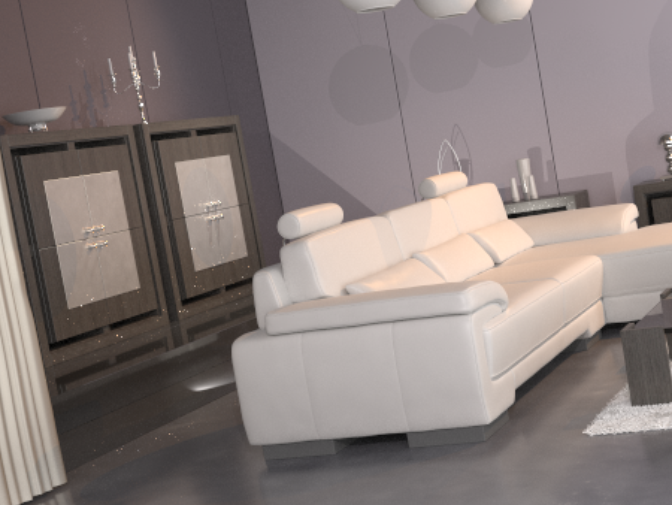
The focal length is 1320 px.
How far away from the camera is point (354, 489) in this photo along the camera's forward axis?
4.18m

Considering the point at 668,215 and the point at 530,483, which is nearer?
the point at 530,483

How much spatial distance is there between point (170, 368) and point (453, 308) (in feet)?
6.56

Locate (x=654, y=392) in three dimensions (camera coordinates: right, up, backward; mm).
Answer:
(1096, -482, -4476)

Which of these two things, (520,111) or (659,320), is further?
(520,111)

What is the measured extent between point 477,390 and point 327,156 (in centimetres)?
492

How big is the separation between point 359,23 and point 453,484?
5.44 meters

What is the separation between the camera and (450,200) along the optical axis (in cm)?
635

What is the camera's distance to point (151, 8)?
819 centimetres

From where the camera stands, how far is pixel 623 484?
3653mm

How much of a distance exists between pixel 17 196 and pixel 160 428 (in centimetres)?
127

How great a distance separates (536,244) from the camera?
679 centimetres

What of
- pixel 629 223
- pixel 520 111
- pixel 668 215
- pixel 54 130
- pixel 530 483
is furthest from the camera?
pixel 520 111

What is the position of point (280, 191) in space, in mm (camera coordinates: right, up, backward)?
(-387, 425, -9388)

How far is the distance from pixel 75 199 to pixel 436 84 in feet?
10.0

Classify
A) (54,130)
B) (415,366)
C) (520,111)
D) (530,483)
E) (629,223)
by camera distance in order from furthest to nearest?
1. (520,111)
2. (54,130)
3. (629,223)
4. (415,366)
5. (530,483)

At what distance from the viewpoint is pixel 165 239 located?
7255 mm

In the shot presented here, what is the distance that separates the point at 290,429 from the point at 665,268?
210 cm

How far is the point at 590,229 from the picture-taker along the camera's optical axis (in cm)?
666

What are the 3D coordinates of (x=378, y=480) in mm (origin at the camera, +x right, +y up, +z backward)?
(137, -727, -4237)

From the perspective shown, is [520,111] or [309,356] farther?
[520,111]

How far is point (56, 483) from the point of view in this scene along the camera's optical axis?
5.00 m

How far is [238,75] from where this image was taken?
9062 mm
